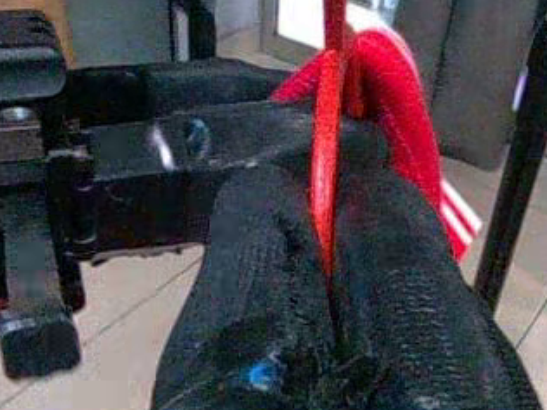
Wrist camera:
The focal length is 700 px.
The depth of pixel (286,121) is 12.7 cm.
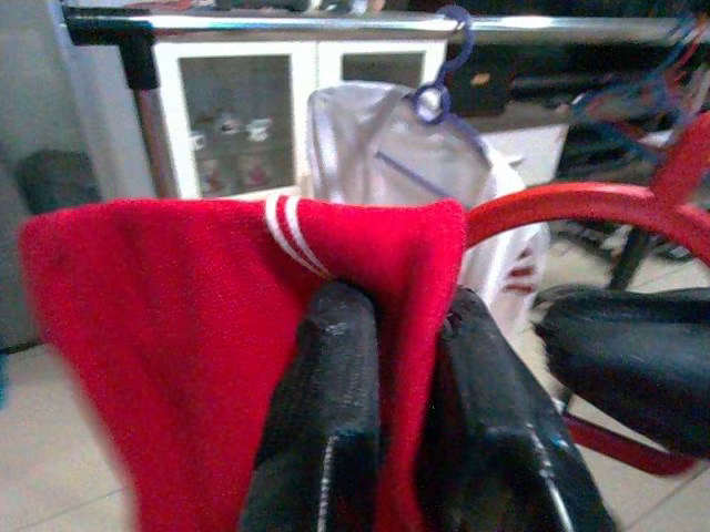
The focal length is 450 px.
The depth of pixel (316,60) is 99.9 cm.
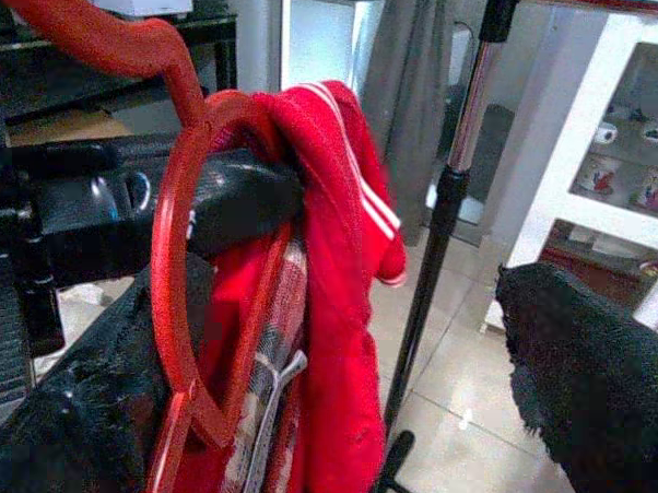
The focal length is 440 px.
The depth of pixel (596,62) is 83.6 cm.
